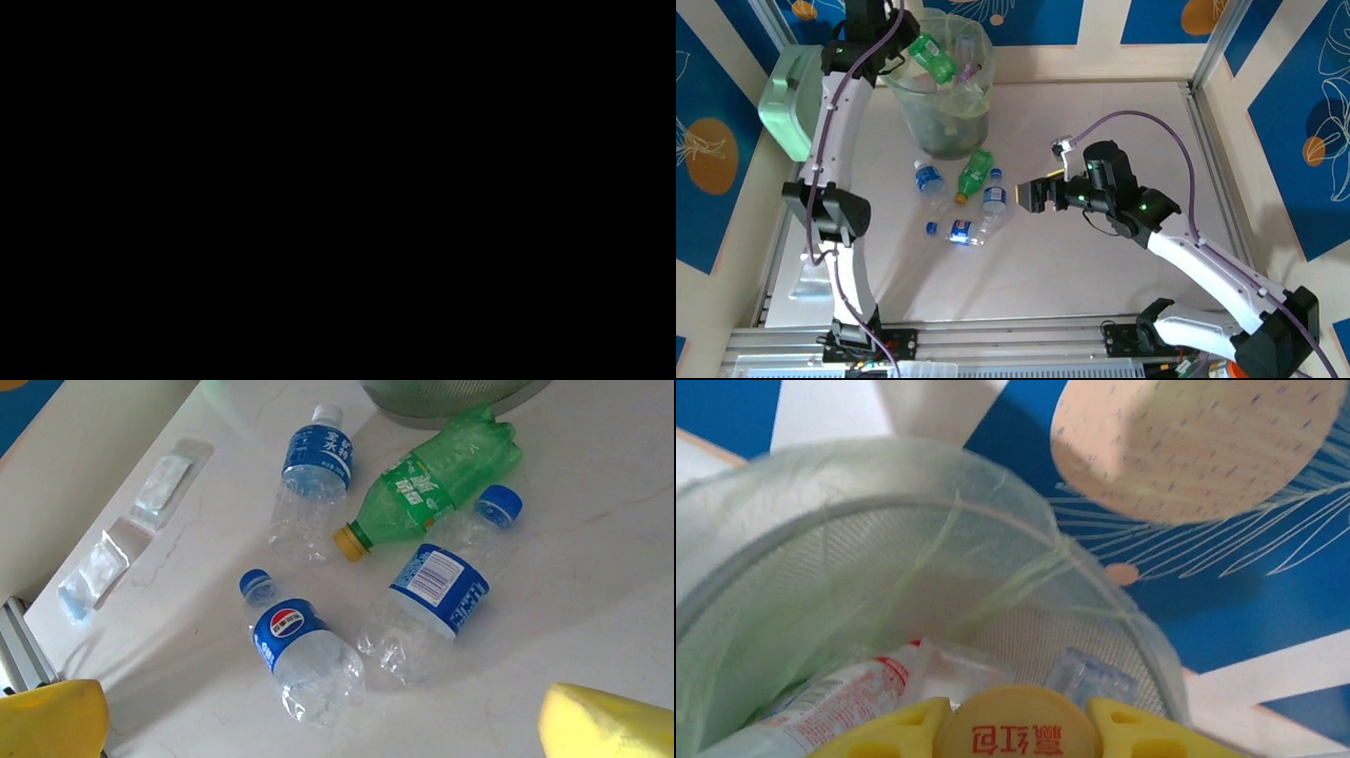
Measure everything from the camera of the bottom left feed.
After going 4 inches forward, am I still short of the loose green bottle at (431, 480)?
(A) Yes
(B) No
A
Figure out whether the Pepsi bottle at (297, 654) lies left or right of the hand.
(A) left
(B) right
A
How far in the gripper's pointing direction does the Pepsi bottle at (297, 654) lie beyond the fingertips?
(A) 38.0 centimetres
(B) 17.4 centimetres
B
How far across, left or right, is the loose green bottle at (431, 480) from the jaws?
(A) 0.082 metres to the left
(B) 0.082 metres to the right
B
